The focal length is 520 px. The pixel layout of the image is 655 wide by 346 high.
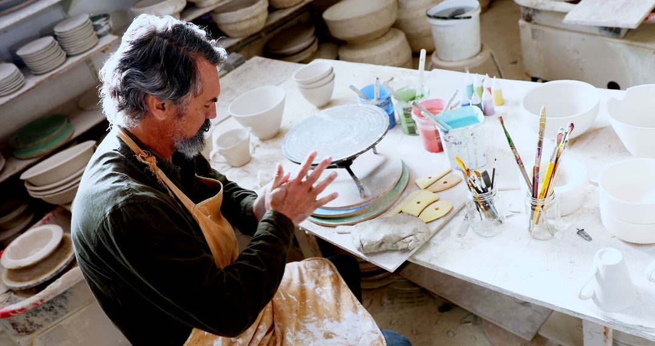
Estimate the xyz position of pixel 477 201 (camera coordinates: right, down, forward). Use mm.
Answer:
(473, 89, 1632)

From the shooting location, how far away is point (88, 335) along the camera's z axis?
8.60 ft

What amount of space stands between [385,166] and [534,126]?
585 millimetres

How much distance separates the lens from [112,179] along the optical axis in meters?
1.53

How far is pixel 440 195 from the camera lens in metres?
1.90

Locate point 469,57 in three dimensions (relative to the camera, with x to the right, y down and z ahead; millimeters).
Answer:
(1158, -936, 4215)

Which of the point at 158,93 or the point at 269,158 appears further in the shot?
the point at 269,158

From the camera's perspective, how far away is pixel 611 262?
49.8 inches

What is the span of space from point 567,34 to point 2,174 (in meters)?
3.73

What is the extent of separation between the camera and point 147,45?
5.05ft

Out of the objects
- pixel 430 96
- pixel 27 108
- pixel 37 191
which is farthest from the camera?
pixel 27 108

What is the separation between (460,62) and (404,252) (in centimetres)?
287

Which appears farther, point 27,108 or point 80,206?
point 27,108

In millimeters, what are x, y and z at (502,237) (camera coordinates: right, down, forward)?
(557, 204, 1647)

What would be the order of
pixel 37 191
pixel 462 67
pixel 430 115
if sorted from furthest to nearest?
pixel 462 67 → pixel 37 191 → pixel 430 115

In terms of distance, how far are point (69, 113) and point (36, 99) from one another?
0.22 m

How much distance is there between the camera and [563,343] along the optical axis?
85.0 inches

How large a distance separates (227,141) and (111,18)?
6.35 ft

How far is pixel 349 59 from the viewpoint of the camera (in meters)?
4.70

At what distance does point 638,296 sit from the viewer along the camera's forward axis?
1331 mm

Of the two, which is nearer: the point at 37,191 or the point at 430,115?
the point at 430,115

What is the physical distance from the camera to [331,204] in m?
1.98

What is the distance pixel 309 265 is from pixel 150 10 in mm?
2402
